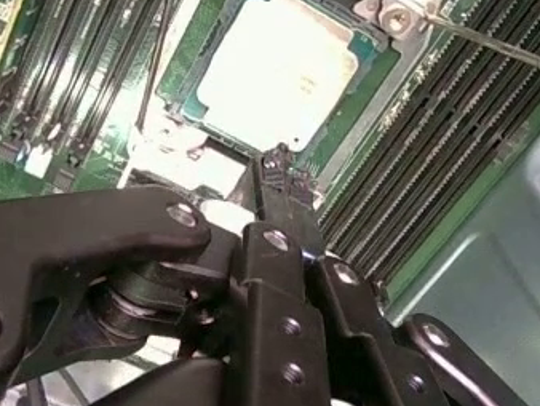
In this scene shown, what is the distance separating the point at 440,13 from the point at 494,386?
0.427 ft

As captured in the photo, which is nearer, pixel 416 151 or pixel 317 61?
pixel 317 61

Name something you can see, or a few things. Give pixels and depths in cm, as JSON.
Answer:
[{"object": "thin steel locking lever", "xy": [496, 45], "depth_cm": 16.3}]

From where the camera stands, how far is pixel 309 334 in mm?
96

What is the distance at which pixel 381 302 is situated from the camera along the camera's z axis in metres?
0.244

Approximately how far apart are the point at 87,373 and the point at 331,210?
0.473 ft

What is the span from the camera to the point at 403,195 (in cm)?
23.7

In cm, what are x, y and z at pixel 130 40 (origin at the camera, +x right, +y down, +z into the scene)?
(-4.6, -5.3, 20.6)

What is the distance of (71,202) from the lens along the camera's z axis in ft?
0.327

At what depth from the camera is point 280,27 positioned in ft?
0.658

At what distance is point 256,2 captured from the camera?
19.7 centimetres

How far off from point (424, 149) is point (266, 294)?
0.141 m

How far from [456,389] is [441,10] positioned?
134 mm

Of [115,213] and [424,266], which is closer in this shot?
[115,213]

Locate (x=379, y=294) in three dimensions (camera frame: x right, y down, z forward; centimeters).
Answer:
(4.1, 3.5, 24.4)

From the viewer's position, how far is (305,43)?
0.667ft

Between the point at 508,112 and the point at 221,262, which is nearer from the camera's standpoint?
the point at 221,262

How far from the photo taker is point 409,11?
202mm
